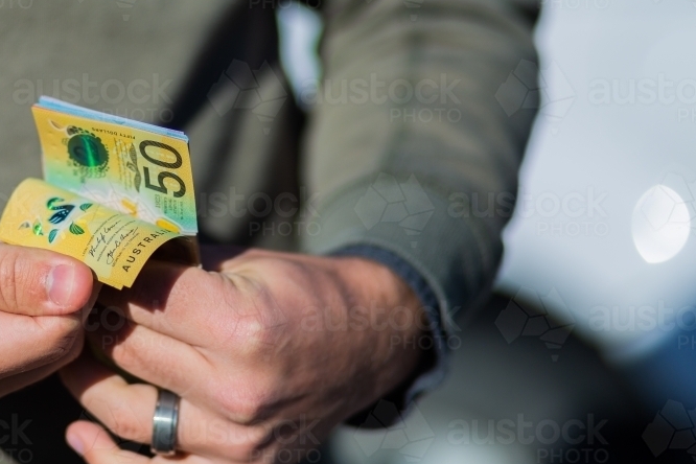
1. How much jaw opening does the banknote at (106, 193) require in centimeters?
I'd estimate 6 centimetres.
